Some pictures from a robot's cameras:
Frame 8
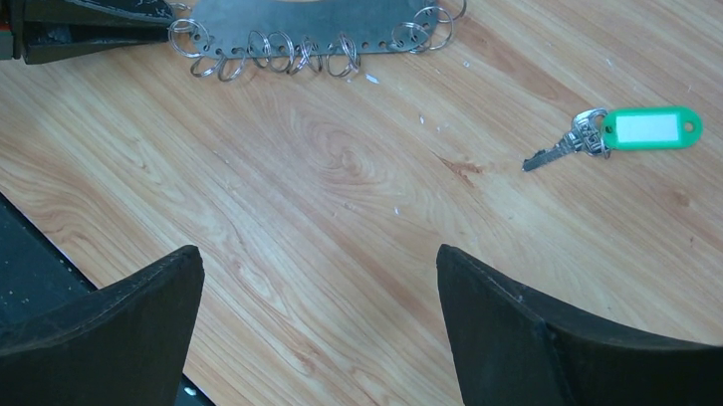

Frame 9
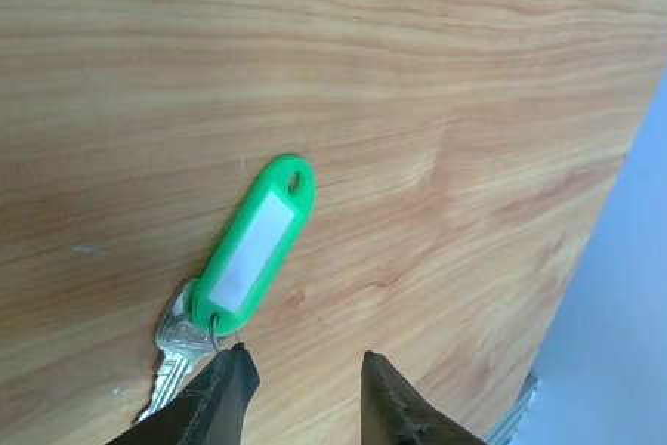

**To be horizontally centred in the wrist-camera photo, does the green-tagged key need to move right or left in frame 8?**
left

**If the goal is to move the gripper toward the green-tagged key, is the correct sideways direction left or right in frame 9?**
left

